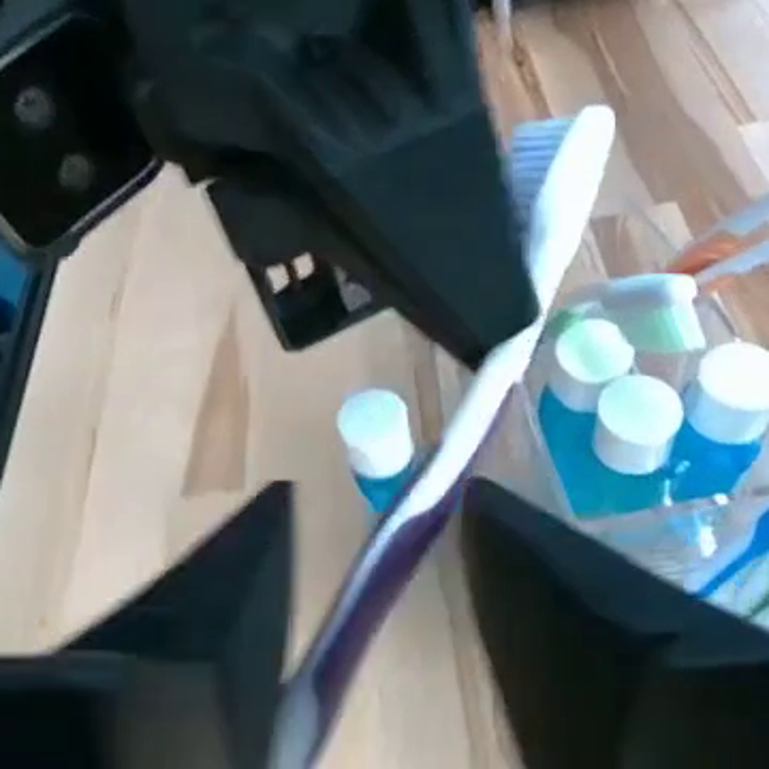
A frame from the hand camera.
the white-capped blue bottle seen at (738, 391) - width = 2 centimeters
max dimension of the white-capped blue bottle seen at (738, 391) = 5 centimeters
